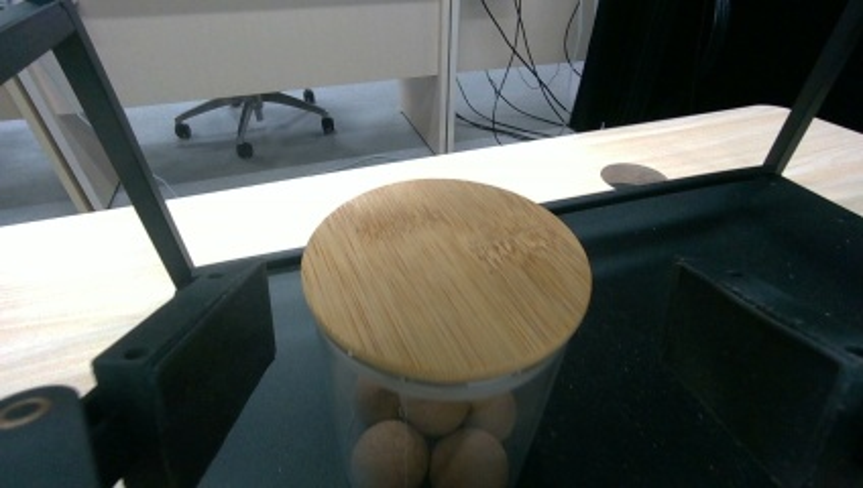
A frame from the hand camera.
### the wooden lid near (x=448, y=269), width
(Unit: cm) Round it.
6 centimeters

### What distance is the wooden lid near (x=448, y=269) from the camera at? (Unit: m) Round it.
0.10 meters

